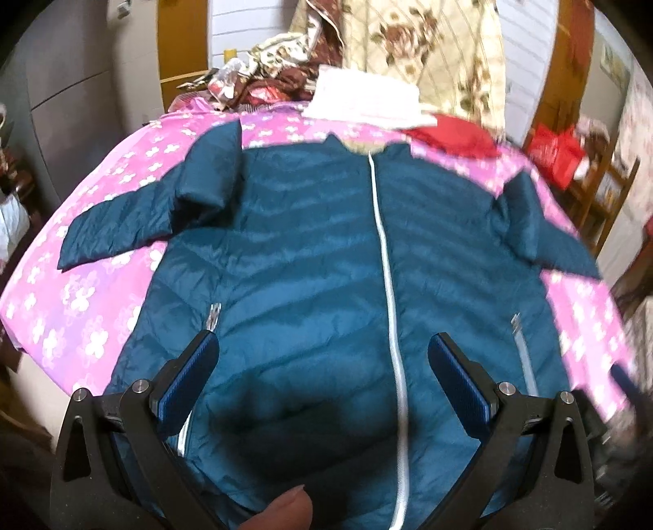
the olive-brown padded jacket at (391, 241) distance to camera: not visible
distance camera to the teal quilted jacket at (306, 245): 11.7 inches
